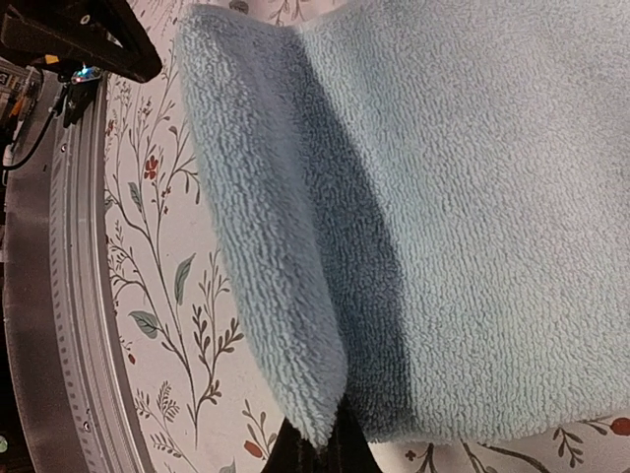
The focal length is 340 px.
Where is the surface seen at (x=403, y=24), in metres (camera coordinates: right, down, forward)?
(0.031, -0.074, 0.100)

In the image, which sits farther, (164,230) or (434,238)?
(164,230)

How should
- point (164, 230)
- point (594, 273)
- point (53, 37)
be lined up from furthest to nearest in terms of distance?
point (164, 230), point (53, 37), point (594, 273)

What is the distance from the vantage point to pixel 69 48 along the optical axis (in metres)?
0.10

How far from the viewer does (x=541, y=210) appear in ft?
0.25

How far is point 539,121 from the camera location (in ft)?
0.26

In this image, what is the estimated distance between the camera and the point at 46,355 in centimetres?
27.2

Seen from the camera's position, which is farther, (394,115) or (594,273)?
(394,115)

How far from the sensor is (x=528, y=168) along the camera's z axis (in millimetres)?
79

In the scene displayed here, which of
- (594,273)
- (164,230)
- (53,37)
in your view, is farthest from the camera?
(164,230)

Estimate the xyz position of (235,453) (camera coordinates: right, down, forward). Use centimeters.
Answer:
(-3.9, 10.5, 13.5)

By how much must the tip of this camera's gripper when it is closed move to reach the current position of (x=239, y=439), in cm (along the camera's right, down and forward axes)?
(-3.7, 4.4, 4.1)

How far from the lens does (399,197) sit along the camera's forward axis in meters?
0.10

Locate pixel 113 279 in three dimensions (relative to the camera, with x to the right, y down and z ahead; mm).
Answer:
(-138, 31, 199)

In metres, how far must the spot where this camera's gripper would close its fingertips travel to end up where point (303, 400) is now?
0.03

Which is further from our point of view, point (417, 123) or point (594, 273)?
point (417, 123)

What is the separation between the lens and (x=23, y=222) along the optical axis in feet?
1.20

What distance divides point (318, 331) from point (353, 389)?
0.088 feet

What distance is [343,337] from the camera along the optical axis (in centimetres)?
9.6

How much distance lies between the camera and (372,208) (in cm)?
10.1

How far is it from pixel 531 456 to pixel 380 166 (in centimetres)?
11.0

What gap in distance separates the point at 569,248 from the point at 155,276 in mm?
189

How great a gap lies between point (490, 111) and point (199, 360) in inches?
6.31

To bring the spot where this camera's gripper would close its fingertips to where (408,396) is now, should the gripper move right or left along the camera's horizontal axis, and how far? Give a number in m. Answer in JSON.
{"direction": "right", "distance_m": 0.025}

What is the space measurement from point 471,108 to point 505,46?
27mm

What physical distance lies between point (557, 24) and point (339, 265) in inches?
4.33

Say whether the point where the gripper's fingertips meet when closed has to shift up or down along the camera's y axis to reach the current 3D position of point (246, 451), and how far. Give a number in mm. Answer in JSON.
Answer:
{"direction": "down", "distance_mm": 49}
